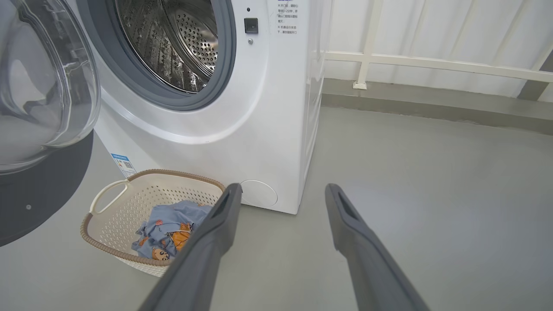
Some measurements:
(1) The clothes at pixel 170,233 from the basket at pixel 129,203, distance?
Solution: about 17.1 centimetres
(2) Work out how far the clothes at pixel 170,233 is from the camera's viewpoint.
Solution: about 42.6 centimetres
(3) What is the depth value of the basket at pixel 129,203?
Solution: about 51.3 centimetres
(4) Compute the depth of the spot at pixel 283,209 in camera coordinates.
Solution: about 53.8 centimetres
